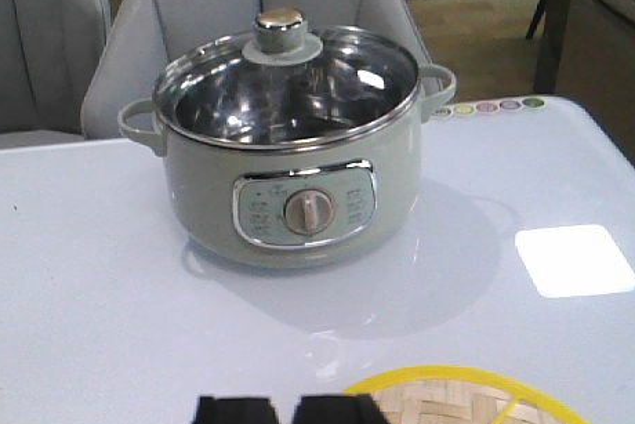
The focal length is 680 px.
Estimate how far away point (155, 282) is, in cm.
63.1
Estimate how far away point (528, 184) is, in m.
0.704
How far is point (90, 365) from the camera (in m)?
0.558
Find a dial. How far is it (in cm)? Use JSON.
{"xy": [308, 210], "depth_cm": 54.5}
